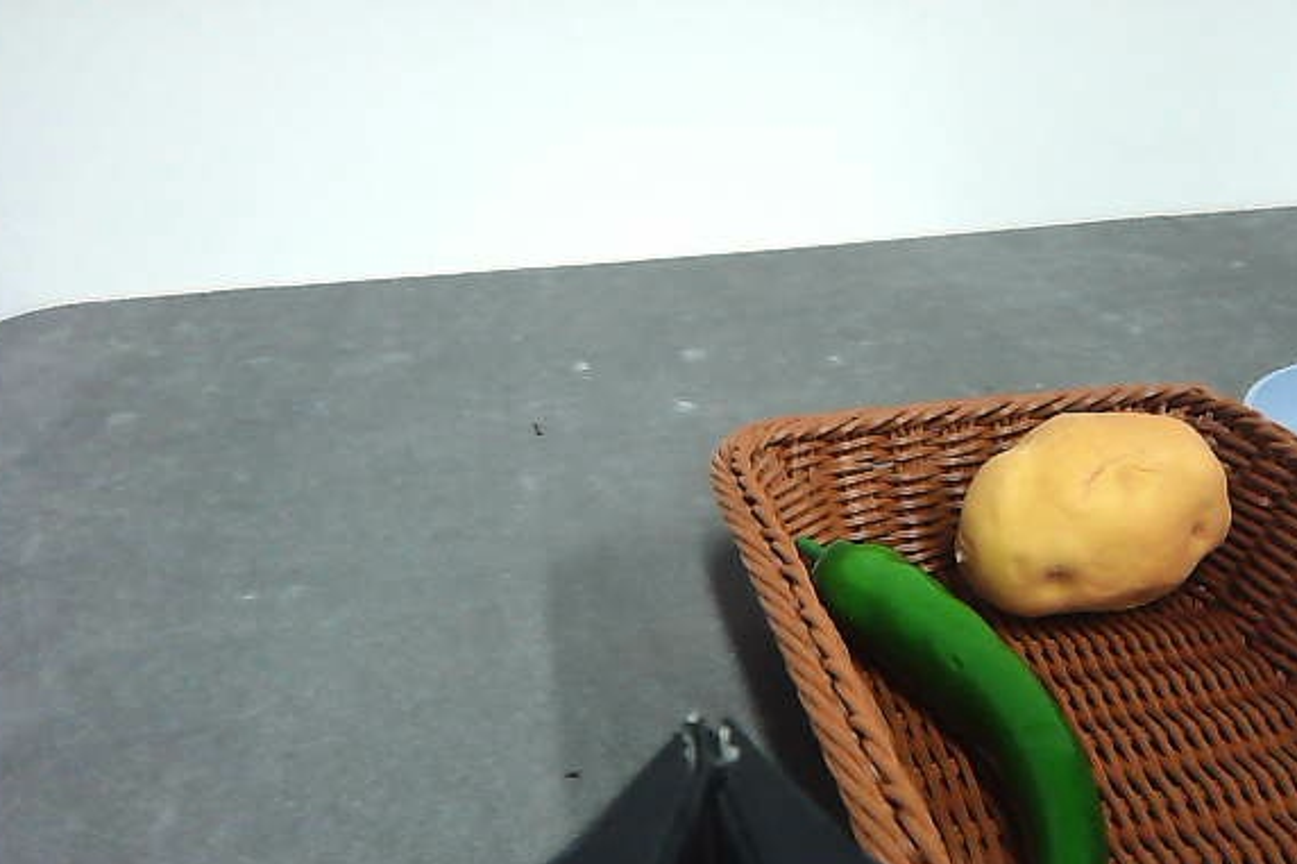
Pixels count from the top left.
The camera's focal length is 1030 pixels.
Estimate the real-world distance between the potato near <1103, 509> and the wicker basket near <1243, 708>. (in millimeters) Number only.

71

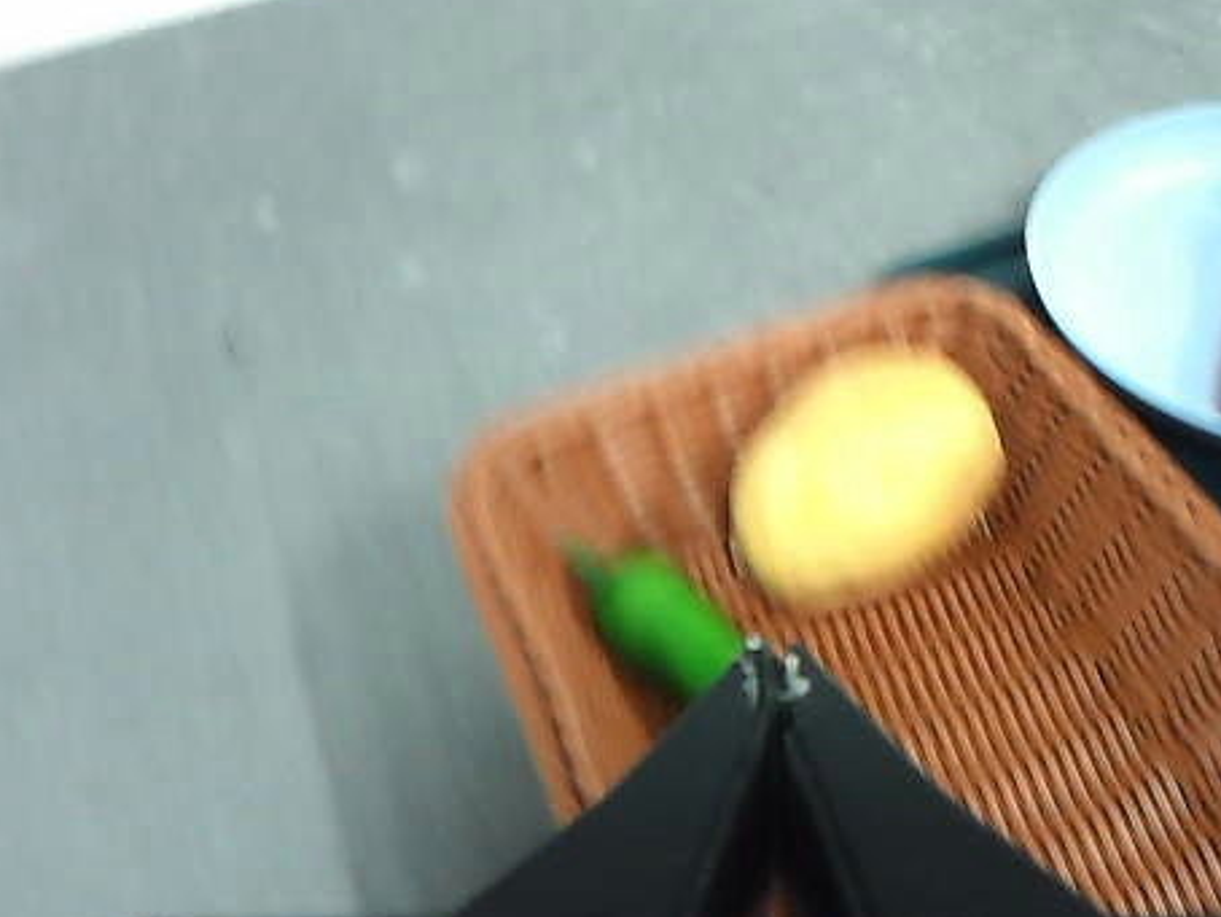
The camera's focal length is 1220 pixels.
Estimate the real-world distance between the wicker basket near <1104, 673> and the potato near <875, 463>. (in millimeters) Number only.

96

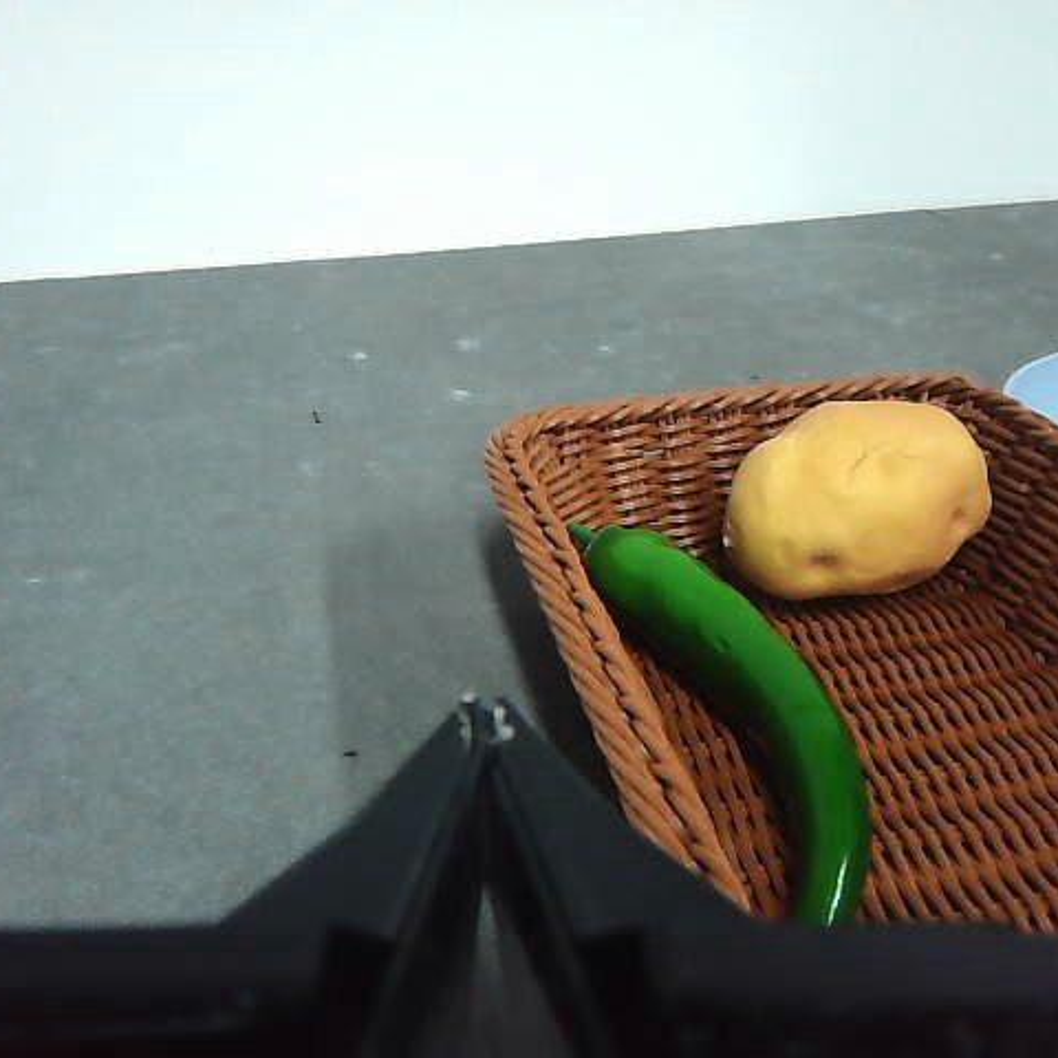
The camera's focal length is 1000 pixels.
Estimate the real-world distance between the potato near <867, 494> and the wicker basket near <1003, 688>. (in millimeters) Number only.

71

